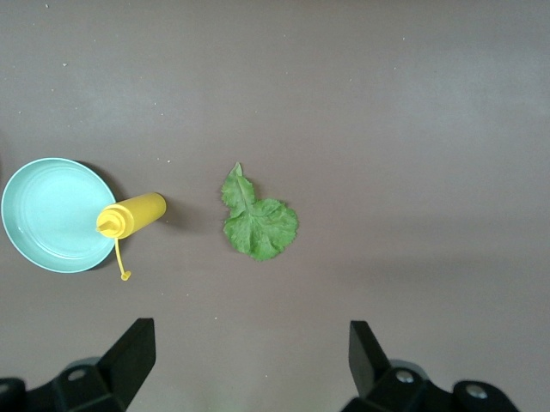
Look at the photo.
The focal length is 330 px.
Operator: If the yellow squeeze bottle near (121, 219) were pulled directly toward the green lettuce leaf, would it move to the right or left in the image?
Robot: right
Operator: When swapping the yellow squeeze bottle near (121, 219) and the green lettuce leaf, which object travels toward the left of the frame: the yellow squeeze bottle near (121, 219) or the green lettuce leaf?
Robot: the green lettuce leaf
